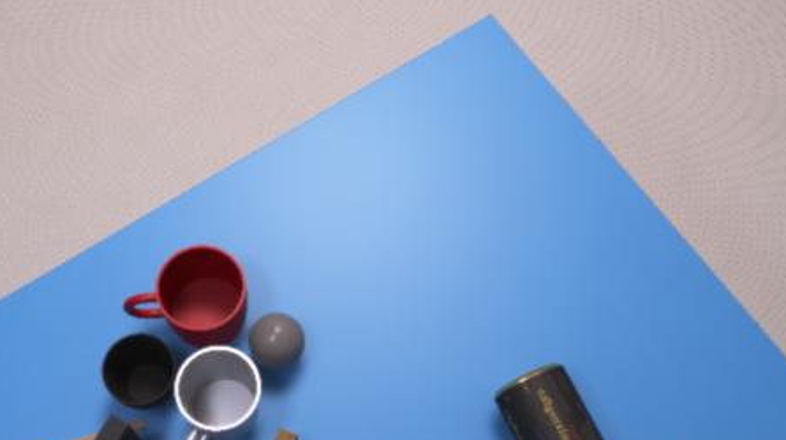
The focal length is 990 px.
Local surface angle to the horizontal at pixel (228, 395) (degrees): 0
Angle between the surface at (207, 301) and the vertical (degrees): 90
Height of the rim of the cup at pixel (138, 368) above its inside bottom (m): 0.064
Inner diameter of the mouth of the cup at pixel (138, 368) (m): 0.067
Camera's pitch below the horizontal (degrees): 66
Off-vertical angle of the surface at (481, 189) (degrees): 90
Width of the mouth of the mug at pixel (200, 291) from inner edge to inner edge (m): 0.081
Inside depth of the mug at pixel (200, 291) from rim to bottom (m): 0.077
